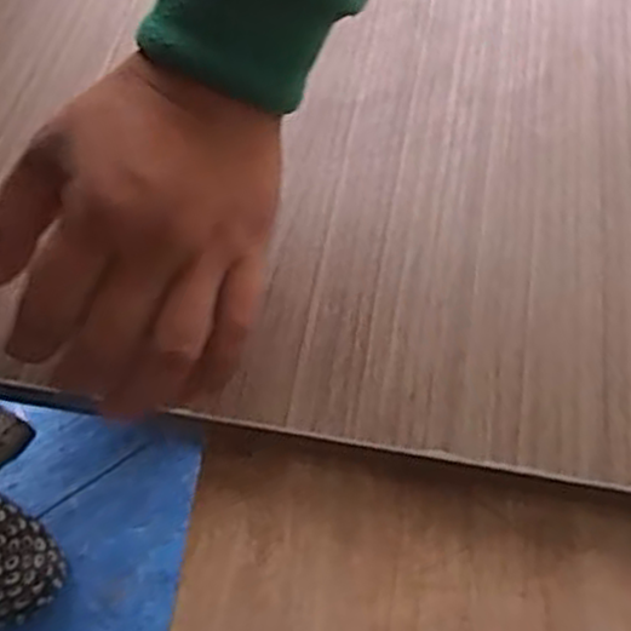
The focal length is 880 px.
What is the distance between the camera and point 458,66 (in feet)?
1.522

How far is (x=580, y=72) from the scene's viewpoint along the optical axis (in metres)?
0.465

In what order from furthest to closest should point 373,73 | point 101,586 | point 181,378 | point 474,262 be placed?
point 101,586 → point 373,73 → point 474,262 → point 181,378

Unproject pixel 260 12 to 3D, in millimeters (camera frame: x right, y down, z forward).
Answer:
(-20, -110, 309)

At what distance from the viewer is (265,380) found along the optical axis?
38.8cm

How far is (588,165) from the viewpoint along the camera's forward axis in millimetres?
439

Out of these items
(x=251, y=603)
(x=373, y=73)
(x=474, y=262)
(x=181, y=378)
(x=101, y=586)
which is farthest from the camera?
(x=101, y=586)

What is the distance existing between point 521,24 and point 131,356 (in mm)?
299

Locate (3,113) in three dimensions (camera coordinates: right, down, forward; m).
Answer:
(-0.153, -0.101, 0.438)

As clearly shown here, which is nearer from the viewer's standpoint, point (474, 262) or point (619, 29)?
point (474, 262)

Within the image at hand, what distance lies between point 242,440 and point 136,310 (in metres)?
0.102

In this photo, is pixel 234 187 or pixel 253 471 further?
pixel 253 471

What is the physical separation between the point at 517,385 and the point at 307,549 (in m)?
0.111

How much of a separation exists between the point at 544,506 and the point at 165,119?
0.226 meters

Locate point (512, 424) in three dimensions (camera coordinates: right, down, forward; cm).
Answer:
(8.4, 4.4, 38.0)

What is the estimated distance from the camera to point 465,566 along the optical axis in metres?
0.380

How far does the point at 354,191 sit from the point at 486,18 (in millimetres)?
146

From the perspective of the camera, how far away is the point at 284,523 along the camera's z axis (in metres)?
0.385

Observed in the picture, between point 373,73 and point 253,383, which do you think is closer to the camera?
point 253,383

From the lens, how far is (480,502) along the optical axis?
0.389m

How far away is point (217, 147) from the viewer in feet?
1.077

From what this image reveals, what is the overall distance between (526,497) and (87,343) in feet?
0.638

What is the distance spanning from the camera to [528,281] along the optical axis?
410 millimetres
